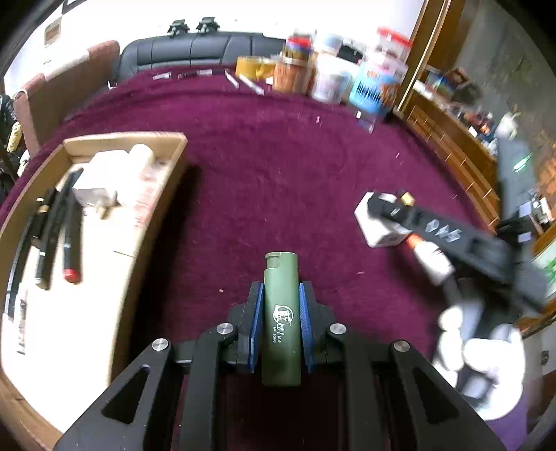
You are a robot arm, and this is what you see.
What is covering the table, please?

A dark purple cloth

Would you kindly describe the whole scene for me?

A table is seen from above a gripper, with a small green item at its fingertips. An open box with a pale interior holds several dark and white items on the left, while a black and white robotic arm with a white object at its gripper is on the right. Jars and other containers stand along the far side of the table, with chairs beyond.

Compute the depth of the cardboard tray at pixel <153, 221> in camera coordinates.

The camera is 13.0 cm from the cardboard tray at pixel <153, 221>.

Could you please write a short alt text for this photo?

A gripper's dark fingers are at a small green object over a cloth-covered table, with an open box and a robotic arm on either side.

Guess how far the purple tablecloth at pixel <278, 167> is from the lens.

22.6 cm from the camera.

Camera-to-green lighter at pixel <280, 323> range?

Roughly 10.0 cm from the viewpoint.

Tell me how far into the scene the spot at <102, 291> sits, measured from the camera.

11.2 cm, roughly.

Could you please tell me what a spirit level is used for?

A spirit level is used to check whether a surface is perfectly horizontal or vertical.

